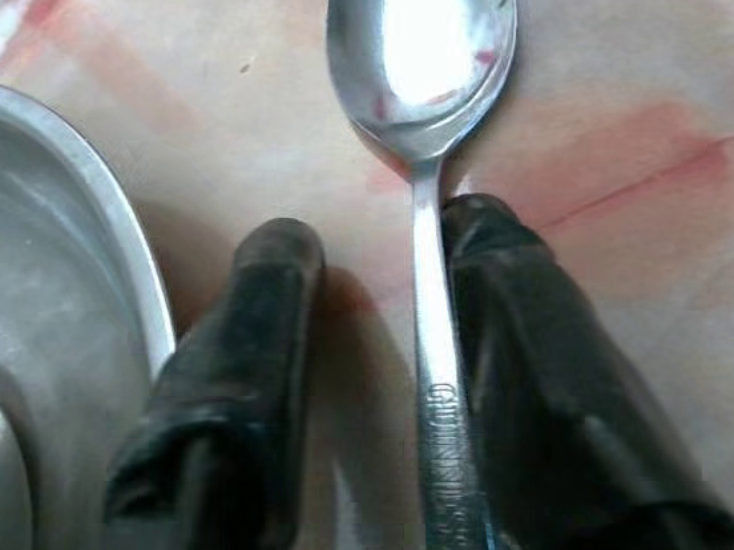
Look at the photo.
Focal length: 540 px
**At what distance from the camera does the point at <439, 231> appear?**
around 10.3 cm

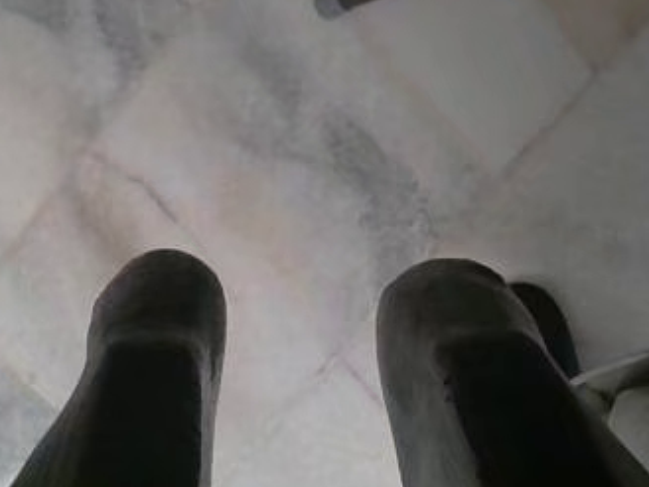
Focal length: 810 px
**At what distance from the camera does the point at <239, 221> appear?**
around 64.1 cm

